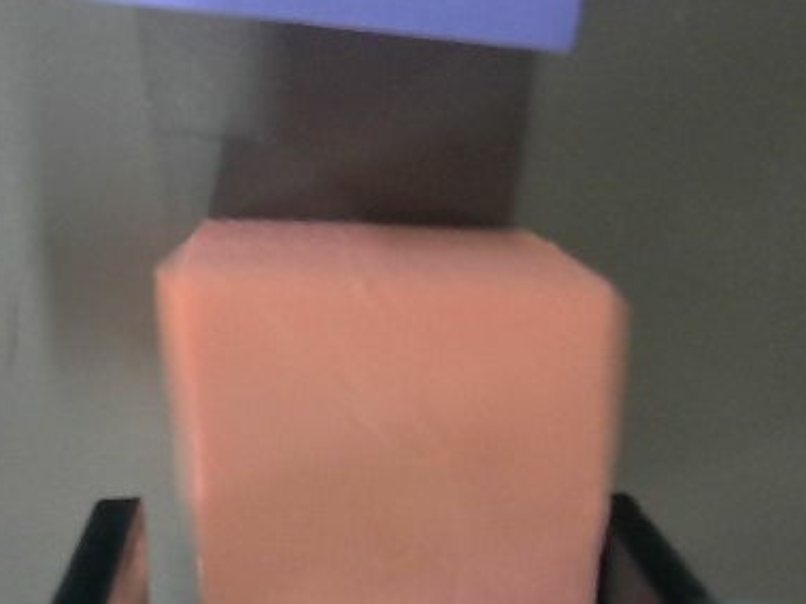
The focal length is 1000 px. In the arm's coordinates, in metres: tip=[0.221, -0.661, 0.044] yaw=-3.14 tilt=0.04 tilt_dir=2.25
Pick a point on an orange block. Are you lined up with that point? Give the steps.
Orange block: at (383, 500)
Where the gripper would land: (365, 536)
Gap right in the picture: about 0.000 m
Gap up in the picture: about 0.017 m
Picture right, in the arm's axes = (cos(yaw), sin(yaw)) = (cos(-3.14), sin(-3.14)) = (-1.000, -0.002)
Picture up, in the arm's axes = (-sin(yaw), cos(yaw)) = (0.002, -1.000)
Move = gap right * picture right + gap up * picture up = 0.000 * (-1.000, -0.002) + 0.017 * (0.002, -1.000) = (0.000, -0.017) m
New position = tip + move = (0.221, -0.661) + (0.000, -0.017) = (0.221, -0.678) m
Distance to move = sqrt(0.000^2 + (-0.017)^2) = 0.017 m
Lined up (within 0.02 m)? 0.017 < 0.02, so yes
